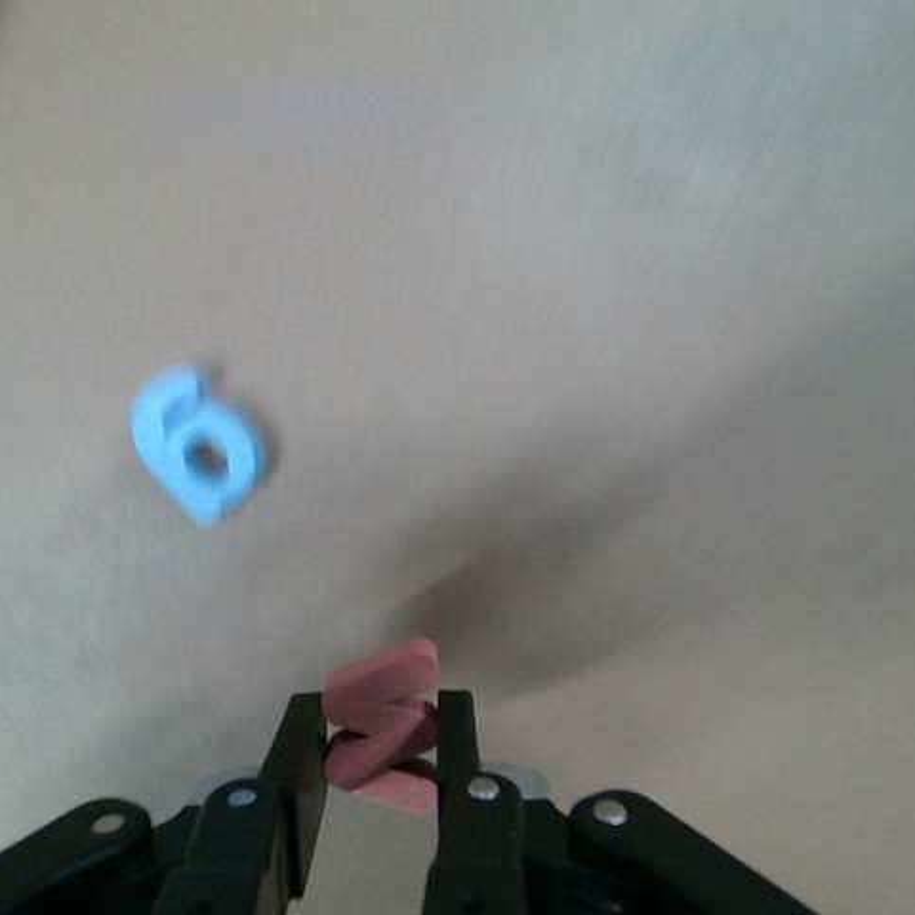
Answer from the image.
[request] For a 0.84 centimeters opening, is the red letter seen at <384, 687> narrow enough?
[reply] No
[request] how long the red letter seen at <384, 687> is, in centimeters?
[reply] Somewhere around 2.9 centimeters.
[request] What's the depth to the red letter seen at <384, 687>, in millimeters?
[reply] Close to 142 millimeters.
